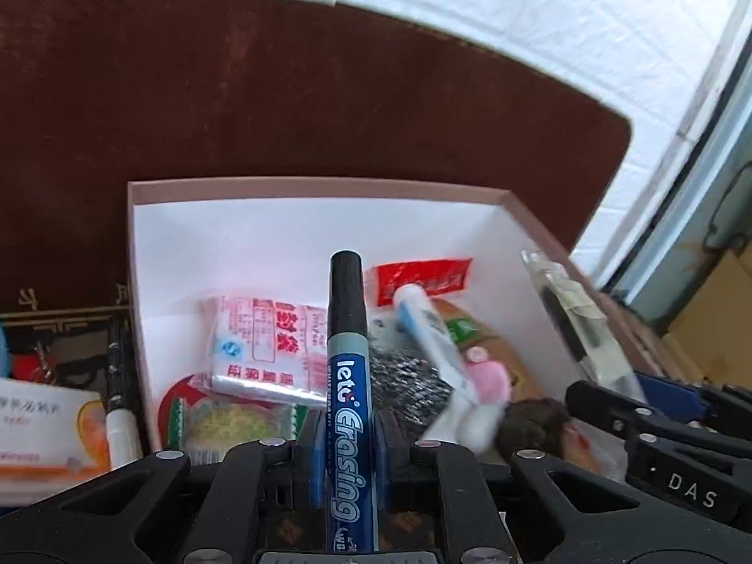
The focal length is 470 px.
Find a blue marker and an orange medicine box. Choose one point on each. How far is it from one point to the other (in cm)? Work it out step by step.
Blue marker: at (350, 504), depth ~ 12.0 cm
Orange medicine box: at (6, 441), depth ~ 17.7 cm
Offset in the image plane ~ 16.4 cm
Depth offset = 17.7 - 12.0 = 5.7 cm
Distance = sqrt(offset in the image plane**2 + depth offset**2) = sqrt(16.4**2 + 5.7**2) = 17.4 cm
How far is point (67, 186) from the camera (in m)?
0.237
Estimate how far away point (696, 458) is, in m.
0.131
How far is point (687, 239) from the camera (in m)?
0.764
